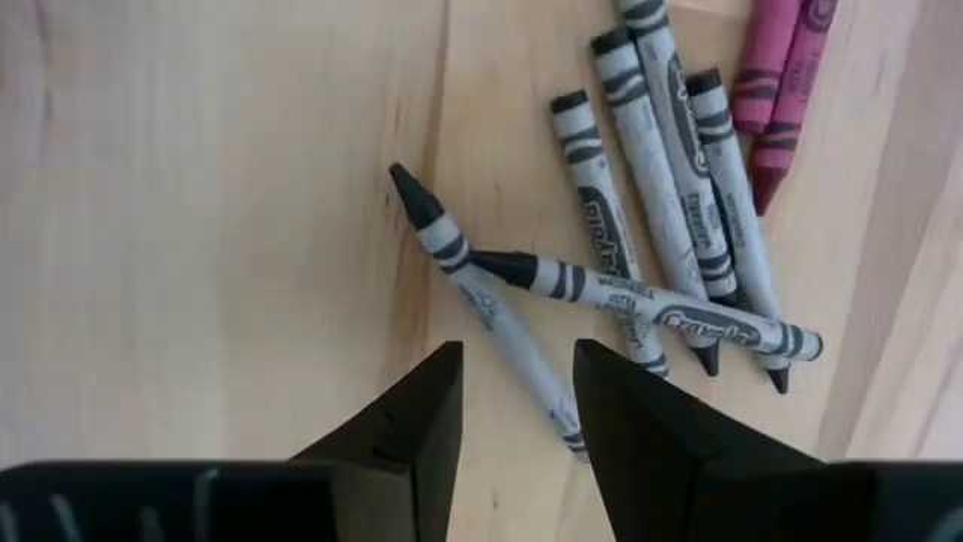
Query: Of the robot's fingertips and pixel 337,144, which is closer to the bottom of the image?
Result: The robot's fingertips.
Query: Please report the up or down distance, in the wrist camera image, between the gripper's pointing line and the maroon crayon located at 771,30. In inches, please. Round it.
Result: Up 3 inches.
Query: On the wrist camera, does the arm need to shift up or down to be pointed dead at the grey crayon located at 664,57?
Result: Up.
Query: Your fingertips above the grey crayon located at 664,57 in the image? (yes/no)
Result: No.
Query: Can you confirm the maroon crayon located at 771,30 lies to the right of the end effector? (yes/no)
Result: Yes.
